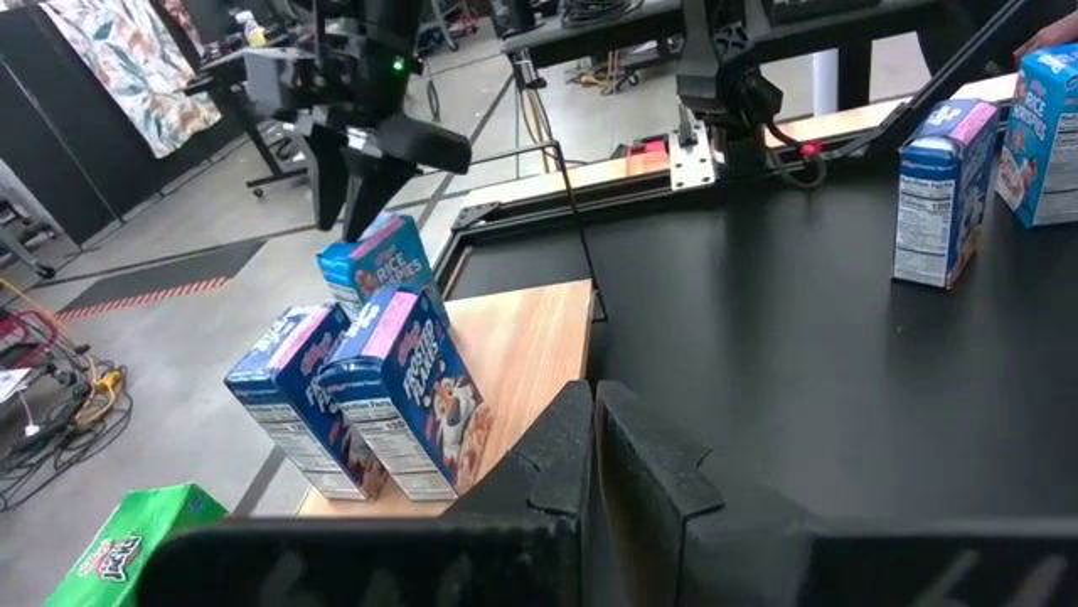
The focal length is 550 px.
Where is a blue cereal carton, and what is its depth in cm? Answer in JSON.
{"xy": [949, 159], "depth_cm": 36.2}
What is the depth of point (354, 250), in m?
0.401
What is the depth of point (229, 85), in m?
3.617
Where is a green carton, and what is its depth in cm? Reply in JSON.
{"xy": [159, 511], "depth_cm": 23.7}
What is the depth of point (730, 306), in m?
0.484
